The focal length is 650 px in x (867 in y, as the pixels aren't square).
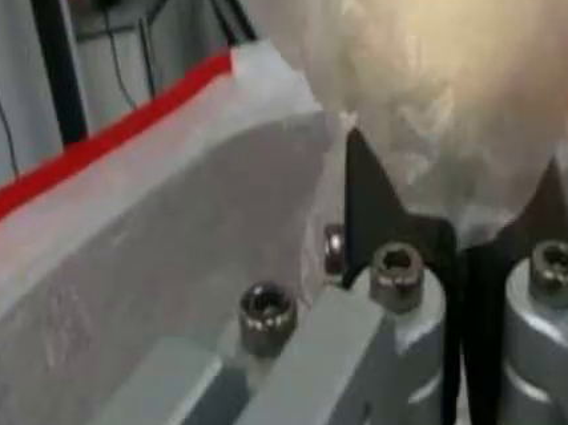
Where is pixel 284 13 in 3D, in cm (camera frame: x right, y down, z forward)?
(0.0, -3.0, 13.3)

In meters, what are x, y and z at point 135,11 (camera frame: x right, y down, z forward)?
(-0.421, -0.437, 1.929)

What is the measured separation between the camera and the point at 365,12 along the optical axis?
0.11 metres

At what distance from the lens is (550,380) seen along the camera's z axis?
0.304 feet

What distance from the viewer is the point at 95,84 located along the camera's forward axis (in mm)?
1811

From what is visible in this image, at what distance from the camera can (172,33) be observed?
87.94 inches

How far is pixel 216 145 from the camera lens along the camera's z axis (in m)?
0.28

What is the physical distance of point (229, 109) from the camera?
0.915 ft

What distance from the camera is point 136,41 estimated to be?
188.4cm

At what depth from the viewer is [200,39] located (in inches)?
108.73

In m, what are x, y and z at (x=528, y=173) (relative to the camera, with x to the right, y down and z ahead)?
(0.042, -0.005, 0.108)

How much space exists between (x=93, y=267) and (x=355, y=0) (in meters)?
0.18

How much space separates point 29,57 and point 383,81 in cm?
145.7

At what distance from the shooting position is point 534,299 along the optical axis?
94 mm
